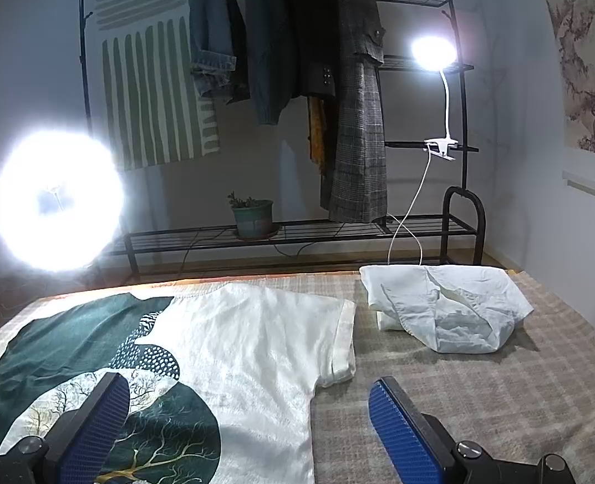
Q: I'm wondering how far the point at [49, 215] is from the crumpled white garment seen at [448, 306]. Answer in metres. Leave out the unit.
A: 0.767
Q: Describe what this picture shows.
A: Two gripper fingers reach towards a cloth-covered surface with a green and white patterned shirt and a folded white cloth item on it, in front of a metal rack with hanging clothes and bright lamps.
Q: distance camera the crumpled white garment seen at [448, 306]
Answer in metres. Leave out the unit.
A: 0.479
Q: hey which is further back, the point at [147, 187] or the point at [266, 327]
A: point at [147, 187]
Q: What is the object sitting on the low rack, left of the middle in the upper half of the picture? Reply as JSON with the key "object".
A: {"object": "potted plant"}
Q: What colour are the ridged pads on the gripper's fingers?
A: The ridged pads are blue.
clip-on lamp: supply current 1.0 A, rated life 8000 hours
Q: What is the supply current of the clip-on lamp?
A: The clip-on lamp's supply current is 1.0 A.
